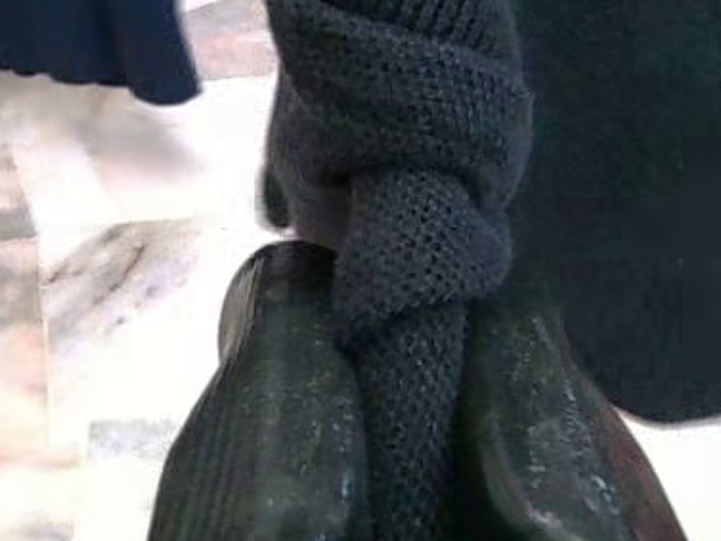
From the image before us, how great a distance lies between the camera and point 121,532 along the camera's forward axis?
840mm

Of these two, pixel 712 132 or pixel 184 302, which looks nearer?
pixel 712 132

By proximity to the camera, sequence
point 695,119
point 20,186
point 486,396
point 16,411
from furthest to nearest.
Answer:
point 20,186 > point 16,411 > point 695,119 > point 486,396

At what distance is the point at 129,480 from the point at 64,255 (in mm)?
356

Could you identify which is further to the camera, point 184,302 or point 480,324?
point 184,302

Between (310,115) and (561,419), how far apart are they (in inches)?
1.33

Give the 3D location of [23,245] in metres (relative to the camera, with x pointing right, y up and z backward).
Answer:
(-0.476, 0.035, -1.074)

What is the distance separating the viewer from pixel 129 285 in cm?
103.2

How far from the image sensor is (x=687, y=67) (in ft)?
0.35

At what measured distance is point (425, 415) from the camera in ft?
0.21

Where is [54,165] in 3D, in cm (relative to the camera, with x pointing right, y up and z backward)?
(-47.3, 16.3, -117.1)

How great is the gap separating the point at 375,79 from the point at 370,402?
27 millimetres

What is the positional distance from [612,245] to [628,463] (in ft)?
0.21

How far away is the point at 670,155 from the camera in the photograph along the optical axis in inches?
4.41

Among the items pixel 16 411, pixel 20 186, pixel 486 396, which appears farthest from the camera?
pixel 20 186

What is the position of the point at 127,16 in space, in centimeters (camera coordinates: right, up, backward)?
(-28.9, 31.6, -93.3)

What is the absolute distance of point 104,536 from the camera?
837 mm

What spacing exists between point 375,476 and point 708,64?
8.0cm

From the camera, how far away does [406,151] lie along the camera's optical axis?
0.222 ft

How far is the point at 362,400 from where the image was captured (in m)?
0.07

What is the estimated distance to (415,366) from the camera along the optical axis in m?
0.06

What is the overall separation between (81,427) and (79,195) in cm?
38.1

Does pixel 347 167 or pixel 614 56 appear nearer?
pixel 347 167
